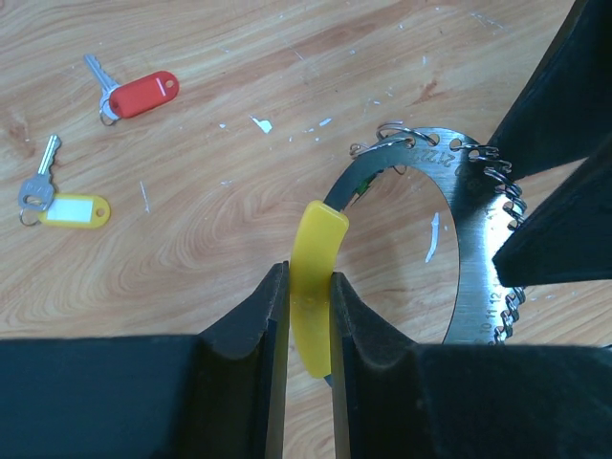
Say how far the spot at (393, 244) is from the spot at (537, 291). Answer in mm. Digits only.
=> 101
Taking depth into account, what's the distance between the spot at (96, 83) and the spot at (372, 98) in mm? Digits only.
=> 193
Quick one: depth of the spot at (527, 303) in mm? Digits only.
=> 245
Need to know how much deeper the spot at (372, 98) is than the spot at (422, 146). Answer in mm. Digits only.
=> 132
